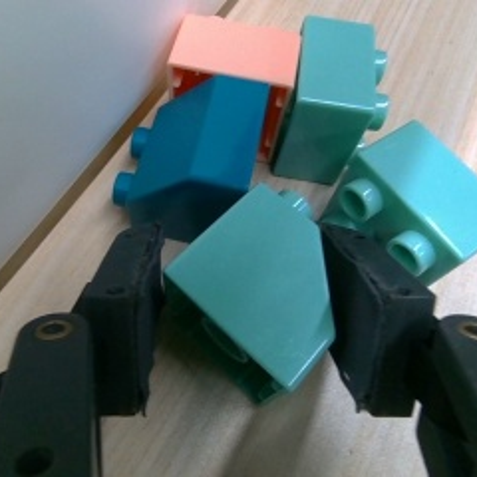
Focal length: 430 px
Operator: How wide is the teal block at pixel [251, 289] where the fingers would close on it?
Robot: about 2.9 centimeters
